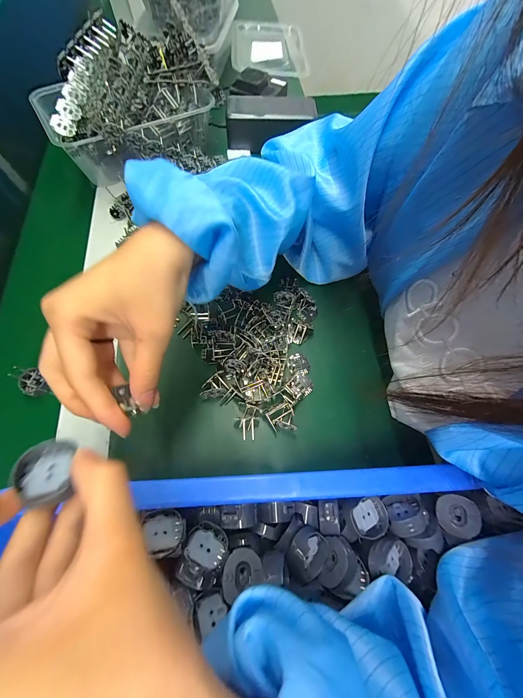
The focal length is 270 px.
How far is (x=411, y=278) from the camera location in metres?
0.208

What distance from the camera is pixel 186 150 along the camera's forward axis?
0.402 metres

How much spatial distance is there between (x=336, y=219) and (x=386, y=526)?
0.256 metres

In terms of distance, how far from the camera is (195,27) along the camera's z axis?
1.399 ft

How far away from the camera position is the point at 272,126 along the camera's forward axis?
39.0 centimetres

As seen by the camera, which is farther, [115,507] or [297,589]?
[297,589]

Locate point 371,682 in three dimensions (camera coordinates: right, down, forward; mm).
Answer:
(48, 144, 116)

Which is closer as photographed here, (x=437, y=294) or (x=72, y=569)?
(x=72, y=569)

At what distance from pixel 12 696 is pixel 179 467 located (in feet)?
0.589

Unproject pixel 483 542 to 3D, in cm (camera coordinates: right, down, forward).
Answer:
(14.0, 12.2, 17.0)

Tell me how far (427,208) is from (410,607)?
0.783 feet

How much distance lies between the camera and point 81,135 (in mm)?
321

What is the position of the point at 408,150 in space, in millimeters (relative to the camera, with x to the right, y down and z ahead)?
(103, -139, 188)

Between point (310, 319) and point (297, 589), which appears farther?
point (310, 319)

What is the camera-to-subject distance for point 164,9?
422 mm

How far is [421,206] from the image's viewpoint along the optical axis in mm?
185

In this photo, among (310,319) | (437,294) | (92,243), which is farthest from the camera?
(92,243)

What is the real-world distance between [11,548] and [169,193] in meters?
0.180

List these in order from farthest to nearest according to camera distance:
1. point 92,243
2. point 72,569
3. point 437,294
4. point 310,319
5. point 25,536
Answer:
point 92,243, point 310,319, point 437,294, point 25,536, point 72,569

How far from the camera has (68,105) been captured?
0.313 meters

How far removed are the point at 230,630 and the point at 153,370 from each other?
5.05 inches

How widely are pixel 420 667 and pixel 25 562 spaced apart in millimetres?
179

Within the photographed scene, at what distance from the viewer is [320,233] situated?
0.274m
